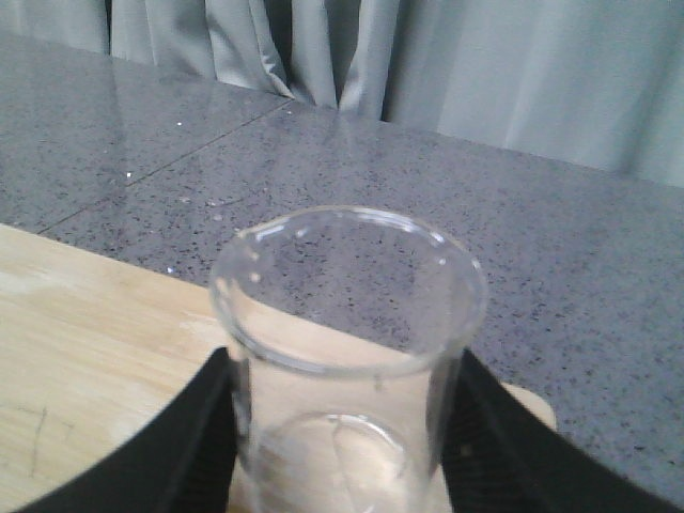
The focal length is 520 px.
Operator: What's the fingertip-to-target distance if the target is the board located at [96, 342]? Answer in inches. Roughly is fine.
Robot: 3in.
